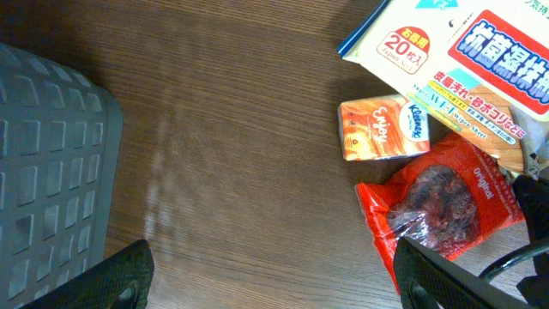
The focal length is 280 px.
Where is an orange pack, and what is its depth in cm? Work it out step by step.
Position in the image: (382, 129)
Endpoints: (338, 132), (427, 123)
Apparent span = sqrt((427 - 338)**2 + (132 - 123)**2) = 89 px
Physical span ~ 7.6 cm
Distance = focal length * physical span / apparent span = 280 * 7.6 / 89 = 23.9 cm
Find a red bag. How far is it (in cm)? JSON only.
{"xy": [446, 202], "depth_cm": 24.2}
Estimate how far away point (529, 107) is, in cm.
20.9
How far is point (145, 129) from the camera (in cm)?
30.9
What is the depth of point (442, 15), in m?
0.220
